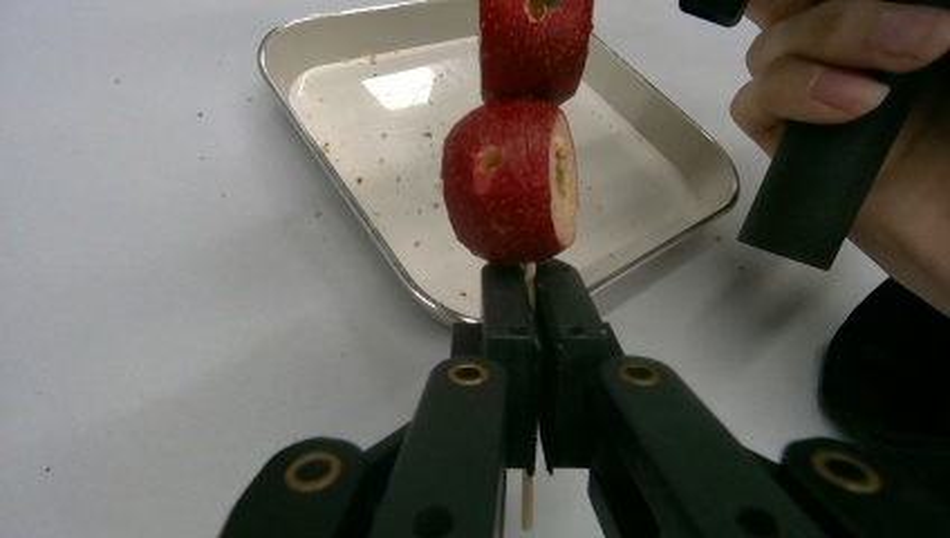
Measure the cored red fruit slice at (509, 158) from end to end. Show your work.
Physical size ≈ 2.8 cm
Edges: (509, 101), (509, 263)
Size in the image = 263 − 101 = 162 px
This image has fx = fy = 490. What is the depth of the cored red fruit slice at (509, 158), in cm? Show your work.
Depth = focal length × physical size / size in the image = 490 × 2.8 / 162 = 8.5 cm
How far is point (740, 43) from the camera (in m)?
0.308
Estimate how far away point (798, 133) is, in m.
0.125
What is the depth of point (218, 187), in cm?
15.8
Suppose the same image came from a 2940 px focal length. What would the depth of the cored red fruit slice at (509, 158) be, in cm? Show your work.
Depth = focal length × physical size / size in the image = 2940 × 2.8 / 162 = 50.8 cm
